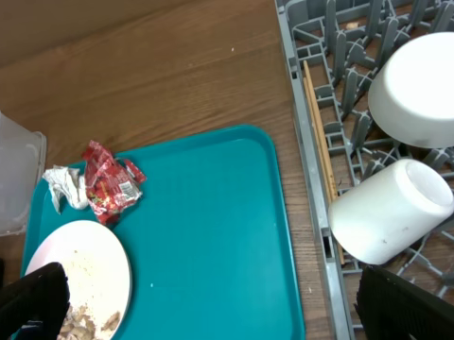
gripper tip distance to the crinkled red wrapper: 0.40 m
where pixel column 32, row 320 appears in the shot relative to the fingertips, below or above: below
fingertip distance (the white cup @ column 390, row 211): 0.21 m
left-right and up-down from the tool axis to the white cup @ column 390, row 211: 0.15 m right, then 0.06 m down
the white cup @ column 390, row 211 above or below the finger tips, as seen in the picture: above
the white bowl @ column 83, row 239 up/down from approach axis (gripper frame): 0.21 m down
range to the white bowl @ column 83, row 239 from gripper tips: 0.42 m
